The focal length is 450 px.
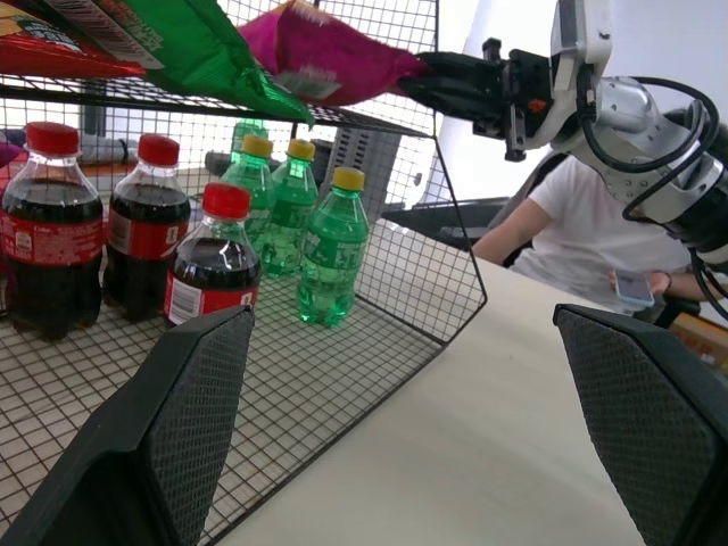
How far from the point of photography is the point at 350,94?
0.319m

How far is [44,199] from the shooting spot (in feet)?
0.932

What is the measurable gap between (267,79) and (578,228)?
3.246 feet

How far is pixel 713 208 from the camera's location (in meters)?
0.330

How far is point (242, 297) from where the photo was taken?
295 millimetres

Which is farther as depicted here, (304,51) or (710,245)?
(710,245)

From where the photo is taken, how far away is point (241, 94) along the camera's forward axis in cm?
20.8

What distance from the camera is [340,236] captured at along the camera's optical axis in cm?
40.7

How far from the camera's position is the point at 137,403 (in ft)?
0.205

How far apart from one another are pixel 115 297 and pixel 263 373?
0.459 feet

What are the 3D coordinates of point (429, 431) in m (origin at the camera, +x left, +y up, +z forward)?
(-0.054, -0.125, 0.352)

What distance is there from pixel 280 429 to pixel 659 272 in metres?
1.024

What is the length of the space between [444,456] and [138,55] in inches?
12.30

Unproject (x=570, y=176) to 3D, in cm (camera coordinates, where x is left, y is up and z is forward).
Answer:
(-48.4, 22.9, 102.1)

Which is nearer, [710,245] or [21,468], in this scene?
[21,468]

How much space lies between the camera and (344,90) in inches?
12.37

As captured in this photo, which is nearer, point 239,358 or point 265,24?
point 239,358

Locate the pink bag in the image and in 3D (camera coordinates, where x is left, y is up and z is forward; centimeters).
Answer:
(324, 51), at (2.5, 14.9, 29.3)
